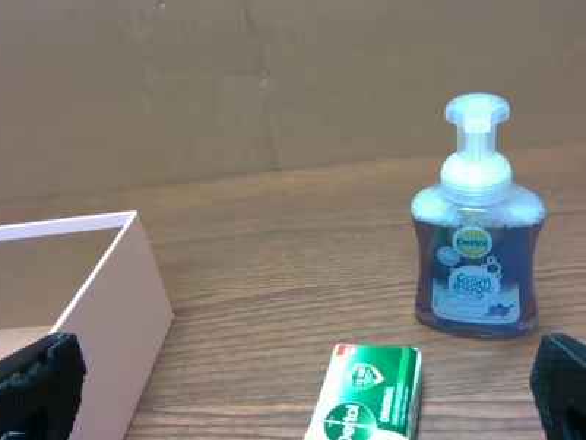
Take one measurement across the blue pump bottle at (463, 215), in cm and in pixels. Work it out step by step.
True size ≈ 7.6 cm
Edge pixels: (414, 215), (544, 215)
Apparent size = 544 - 414 = 130 px
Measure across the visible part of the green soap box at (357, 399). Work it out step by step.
True size ≈ 5.5 cm
Edge pixels: (319, 398), (419, 401)
Apparent size = √((419 - 319)² + (401 - 398)²) = 100 px
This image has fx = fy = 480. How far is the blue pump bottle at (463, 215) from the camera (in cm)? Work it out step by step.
Depth = focal length × true size / apparent size = 480 × 7.6 / 130 = 28.1 cm
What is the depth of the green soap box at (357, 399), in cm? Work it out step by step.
Depth = focal length × true size / apparent size = 480 × 5.5 / 100 = 26.4 cm
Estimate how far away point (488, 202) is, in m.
0.28
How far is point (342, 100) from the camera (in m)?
0.59
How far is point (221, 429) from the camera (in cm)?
29.7
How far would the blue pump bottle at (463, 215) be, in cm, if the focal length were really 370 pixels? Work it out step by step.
Depth = focal length × true size / apparent size = 370 × 7.6 / 130 = 21.6 cm
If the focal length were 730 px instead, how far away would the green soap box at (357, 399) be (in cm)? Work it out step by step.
Depth = focal length × true size / apparent size = 730 × 5.5 / 100 = 40.1 cm
